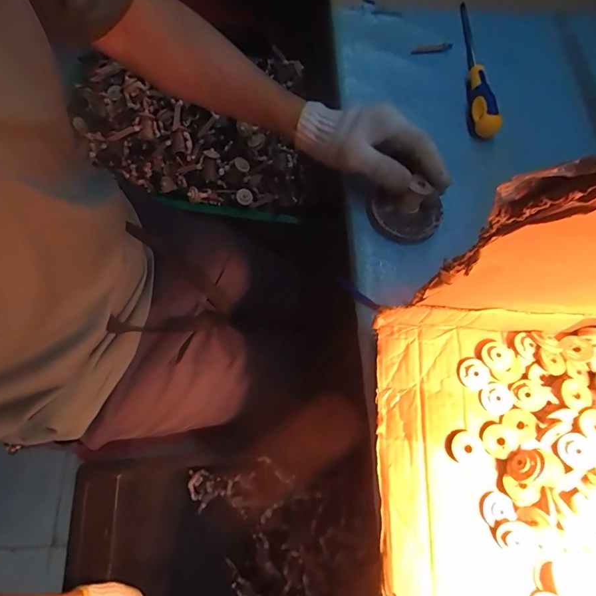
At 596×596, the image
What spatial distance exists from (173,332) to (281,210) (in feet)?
0.970

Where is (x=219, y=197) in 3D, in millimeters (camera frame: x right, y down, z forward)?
(-134, -173, 643)

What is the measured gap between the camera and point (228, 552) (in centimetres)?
55.4

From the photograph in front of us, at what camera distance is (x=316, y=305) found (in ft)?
2.142

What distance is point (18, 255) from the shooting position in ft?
0.822

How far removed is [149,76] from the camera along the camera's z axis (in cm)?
39.6

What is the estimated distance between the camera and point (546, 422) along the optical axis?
321mm

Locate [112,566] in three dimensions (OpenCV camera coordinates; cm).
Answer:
(-26.7, 38.6, 53.7)

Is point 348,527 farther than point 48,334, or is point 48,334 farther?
point 348,527

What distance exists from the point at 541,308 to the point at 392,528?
22.1 centimetres

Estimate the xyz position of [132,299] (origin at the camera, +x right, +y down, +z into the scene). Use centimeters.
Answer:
(-19.0, 0.2, 43.2)

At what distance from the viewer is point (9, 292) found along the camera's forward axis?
256 mm

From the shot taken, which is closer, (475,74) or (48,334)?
(48,334)

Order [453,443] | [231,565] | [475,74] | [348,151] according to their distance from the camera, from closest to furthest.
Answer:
[453,443] → [348,151] → [475,74] → [231,565]

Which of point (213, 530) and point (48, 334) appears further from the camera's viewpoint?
point (213, 530)

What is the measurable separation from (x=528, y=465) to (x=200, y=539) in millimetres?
489

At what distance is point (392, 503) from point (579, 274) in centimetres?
22.8

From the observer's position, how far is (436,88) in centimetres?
48.6

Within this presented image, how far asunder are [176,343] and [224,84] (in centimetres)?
30.0

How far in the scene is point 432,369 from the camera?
0.345m

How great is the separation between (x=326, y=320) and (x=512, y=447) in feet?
1.212

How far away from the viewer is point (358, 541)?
1.565 feet

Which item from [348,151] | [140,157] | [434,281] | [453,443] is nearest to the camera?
[434,281]
